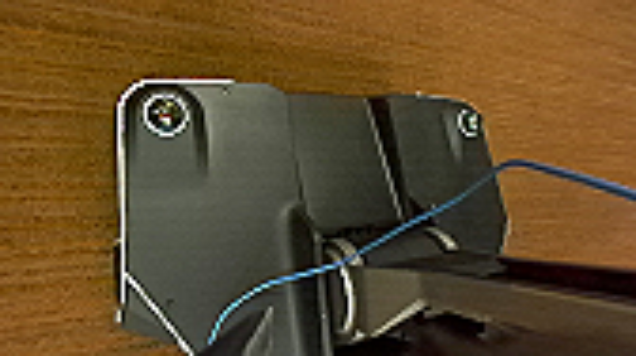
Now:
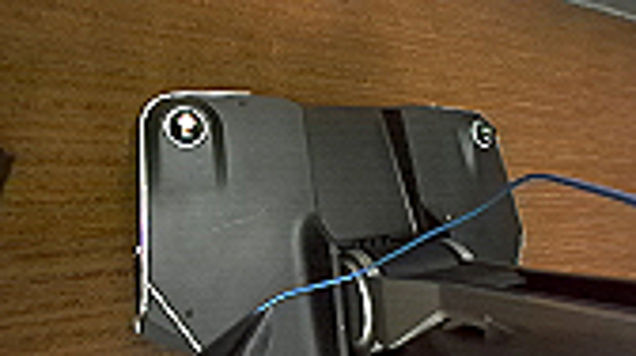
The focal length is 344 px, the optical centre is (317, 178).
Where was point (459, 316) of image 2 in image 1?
[441, 304]
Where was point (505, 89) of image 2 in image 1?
[494, 75]
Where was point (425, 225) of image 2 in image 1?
[410, 213]
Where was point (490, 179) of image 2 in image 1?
[474, 167]
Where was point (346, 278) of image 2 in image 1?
[330, 267]
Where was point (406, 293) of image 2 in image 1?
[387, 283]
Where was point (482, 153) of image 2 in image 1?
[467, 141]
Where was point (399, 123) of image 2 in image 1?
[385, 111]
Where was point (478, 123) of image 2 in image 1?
[465, 112]
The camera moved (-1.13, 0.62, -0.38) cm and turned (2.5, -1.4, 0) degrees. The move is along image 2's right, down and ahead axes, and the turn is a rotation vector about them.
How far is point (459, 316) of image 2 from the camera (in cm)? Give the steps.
Same point in image 1: (441, 304)
Lens distortion: small
With the camera's turn undone = (441, 304) rotated by (-2.5, 1.4, 0) degrees = (453, 323)
Disparity in y = 323 - 316 = 7 px, too small to triangulate
Depth: about 29.3 cm
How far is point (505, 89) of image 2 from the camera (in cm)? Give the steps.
Same point in image 1: (494, 75)
Lens distortion: small
With the camera's turn undone = (494, 75) rotated by (-2.5, 1.4, 0) degrees = (503, 90)
Disparity in x = 503 - 505 = -2 px, too small to triangulate
Depth: about 113.6 cm
